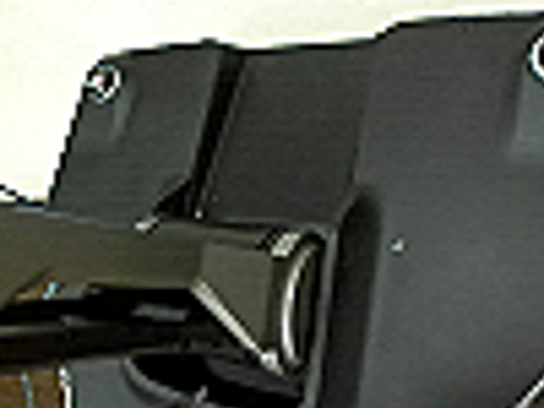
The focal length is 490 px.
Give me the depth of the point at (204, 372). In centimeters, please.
51.2 centimeters
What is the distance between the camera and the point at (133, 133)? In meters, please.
0.617 meters
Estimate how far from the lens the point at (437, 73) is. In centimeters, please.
45.6 centimeters
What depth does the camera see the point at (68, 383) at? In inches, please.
21.8 inches
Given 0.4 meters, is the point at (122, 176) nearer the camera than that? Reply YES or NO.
NO
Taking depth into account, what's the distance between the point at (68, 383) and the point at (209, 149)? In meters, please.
0.309 meters
